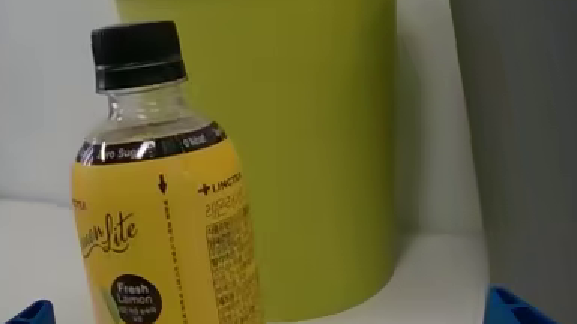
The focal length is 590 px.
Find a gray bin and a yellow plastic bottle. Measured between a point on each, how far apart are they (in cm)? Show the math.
Gray bin: pixel (552, 123), depth ≈ 27.6 cm
Yellow plastic bottle: pixel (181, 320), depth ≈ 19.8 cm
Difference across the image ≈ 17.6 cm
Depth difference = 27.6 − 19.8 = 7.8 cm
Distance = √(difference across the image² + depth difference²) = √(17.6² + 7.8²) = 19.3 cm
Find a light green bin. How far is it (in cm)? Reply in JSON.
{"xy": [298, 123], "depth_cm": 36.0}
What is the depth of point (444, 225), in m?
0.51
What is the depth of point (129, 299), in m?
0.20
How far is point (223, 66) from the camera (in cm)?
35.0
